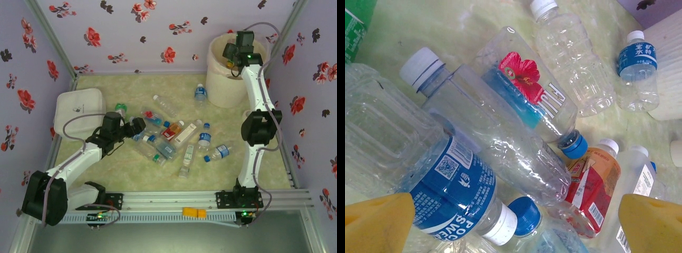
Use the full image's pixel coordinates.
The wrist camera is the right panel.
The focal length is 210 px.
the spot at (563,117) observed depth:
22 centimetres
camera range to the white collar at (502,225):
16 centimetres
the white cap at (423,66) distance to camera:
16 centimetres
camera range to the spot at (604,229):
23 centimetres
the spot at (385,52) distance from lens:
18 centimetres
